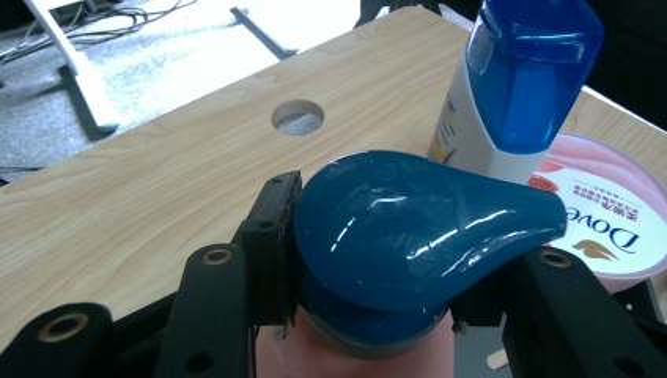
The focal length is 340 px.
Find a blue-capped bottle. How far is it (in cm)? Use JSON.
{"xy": [534, 44], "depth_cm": 10.4}
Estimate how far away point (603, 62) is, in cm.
97.8
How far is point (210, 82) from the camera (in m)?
1.29
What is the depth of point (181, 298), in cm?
6.1
